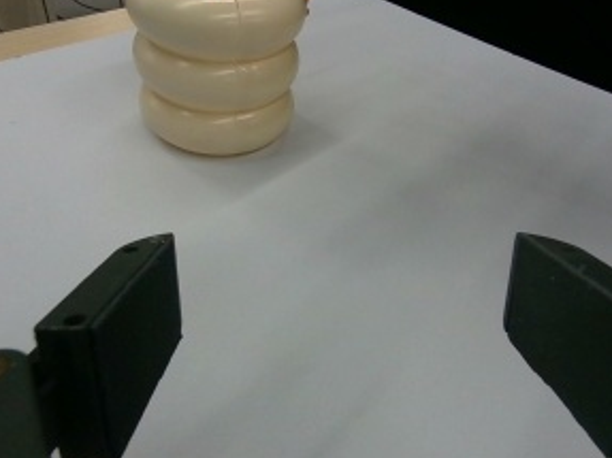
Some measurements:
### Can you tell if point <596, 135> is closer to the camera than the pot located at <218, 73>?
no

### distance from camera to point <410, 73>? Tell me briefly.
0.432 metres or so.

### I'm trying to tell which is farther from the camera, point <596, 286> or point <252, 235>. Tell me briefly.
Point <252, 235> is further away.

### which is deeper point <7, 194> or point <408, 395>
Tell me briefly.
My answer is point <7, 194>.

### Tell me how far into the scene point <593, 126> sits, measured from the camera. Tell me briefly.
Roughly 0.402 metres from the viewpoint.

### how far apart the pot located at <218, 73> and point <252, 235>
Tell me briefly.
About 0.092 metres.

